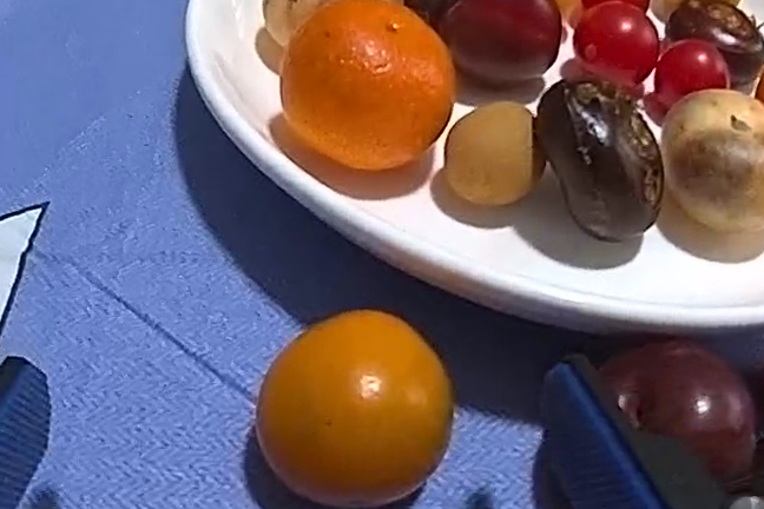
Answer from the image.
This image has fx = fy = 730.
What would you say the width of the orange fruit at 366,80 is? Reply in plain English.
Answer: Best guess: 1.8 inches.
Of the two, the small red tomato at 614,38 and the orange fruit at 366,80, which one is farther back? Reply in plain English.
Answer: The small red tomato is farther.
